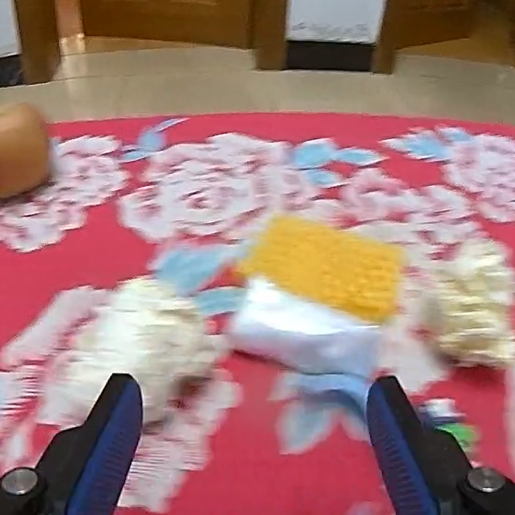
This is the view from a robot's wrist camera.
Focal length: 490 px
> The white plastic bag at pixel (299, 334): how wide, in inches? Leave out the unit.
1.3
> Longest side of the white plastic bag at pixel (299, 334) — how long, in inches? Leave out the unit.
2.7
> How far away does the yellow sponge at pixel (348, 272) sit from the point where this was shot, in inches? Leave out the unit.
10.4
